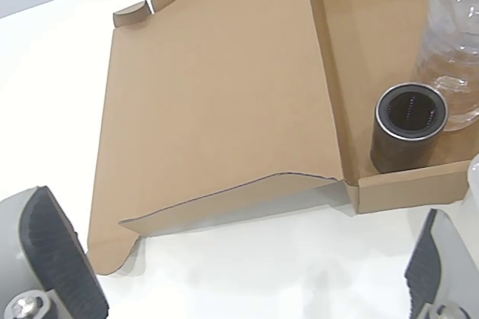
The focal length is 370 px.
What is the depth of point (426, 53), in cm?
26.8
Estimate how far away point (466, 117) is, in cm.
30.5
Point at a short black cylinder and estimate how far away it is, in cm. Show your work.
Position in the image: (411, 113)
Opposite edges: (373, 125), (439, 132)
Size in the image = sqrt((439 - 373)**2 + (132 - 125)**2) = 66 px
True size ~ 4.6 cm
Depth = focal length * true size / size in the image = 370 * 4.6 / 66 = 25.8 cm
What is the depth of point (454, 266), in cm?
9.9
